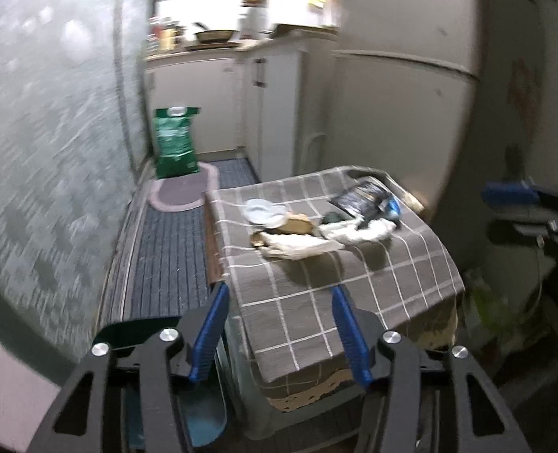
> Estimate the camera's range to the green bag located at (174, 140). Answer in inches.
49.9 in.
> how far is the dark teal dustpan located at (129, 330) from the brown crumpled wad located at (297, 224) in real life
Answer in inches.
13.8 in.
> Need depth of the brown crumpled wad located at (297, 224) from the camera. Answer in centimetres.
28.9 cm.
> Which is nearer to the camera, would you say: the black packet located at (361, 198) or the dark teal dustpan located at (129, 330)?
The black packet.
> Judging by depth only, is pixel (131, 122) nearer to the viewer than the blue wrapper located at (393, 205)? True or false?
False.
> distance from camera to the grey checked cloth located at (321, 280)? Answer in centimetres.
22.7 cm.
